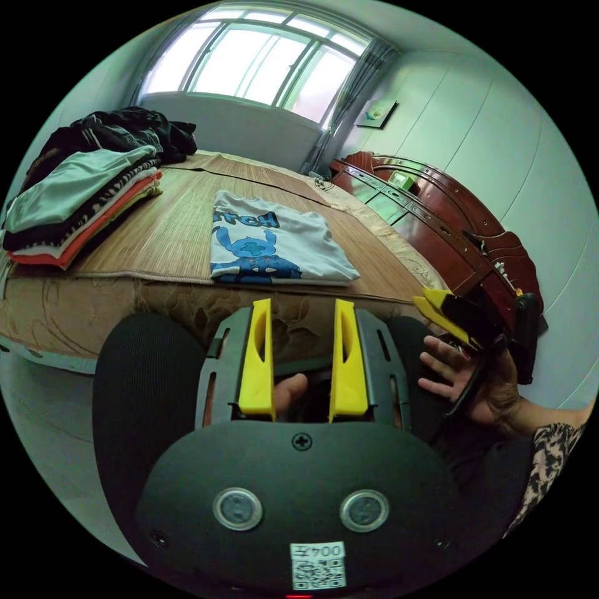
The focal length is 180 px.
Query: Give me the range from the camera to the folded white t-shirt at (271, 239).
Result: 421 mm
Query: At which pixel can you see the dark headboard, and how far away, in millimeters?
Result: (449, 224), 833 mm
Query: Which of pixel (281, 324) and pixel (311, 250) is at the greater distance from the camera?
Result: pixel (311, 250)
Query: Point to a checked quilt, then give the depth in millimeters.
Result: checked quilt not visible
